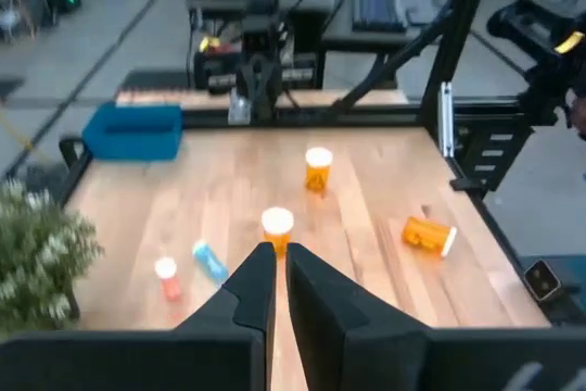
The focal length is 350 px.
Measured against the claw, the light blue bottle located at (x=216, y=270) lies left.
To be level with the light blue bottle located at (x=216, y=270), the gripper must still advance 13.3 inches.
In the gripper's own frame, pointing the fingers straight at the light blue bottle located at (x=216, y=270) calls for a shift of 2.3 inches to the left and 8.3 inches down.
